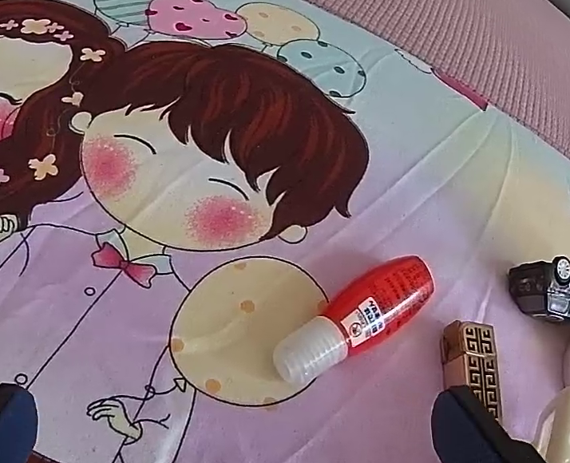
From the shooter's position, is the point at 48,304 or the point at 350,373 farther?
the point at 350,373

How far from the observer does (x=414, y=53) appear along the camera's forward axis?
37.7 centimetres

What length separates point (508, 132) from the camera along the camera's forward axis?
33.3cm

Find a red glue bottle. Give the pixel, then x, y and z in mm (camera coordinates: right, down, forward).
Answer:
(360, 318), at (29, 32, 182)

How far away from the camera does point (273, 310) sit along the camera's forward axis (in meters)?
0.194

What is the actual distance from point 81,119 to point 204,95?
6.6 centimetres

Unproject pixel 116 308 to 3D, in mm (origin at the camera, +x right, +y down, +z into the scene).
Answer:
(-63, 29, 173)

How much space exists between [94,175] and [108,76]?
64mm

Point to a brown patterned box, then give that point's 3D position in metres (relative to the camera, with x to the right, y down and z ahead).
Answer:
[473,366], at (0.081, 0.055, 0.191)

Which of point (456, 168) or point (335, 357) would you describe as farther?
point (456, 168)

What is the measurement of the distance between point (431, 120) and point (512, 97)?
0.157 m

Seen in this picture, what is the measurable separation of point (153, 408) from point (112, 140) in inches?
4.74

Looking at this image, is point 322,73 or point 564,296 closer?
point 564,296

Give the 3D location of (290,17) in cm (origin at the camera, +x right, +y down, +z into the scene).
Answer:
(0.6, -15.3, 32.7)

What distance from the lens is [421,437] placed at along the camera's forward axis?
18.1 cm

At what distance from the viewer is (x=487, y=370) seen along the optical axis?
193 mm

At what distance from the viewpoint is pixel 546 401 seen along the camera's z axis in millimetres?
209

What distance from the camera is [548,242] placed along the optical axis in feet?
0.892

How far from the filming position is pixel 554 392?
21.4 cm
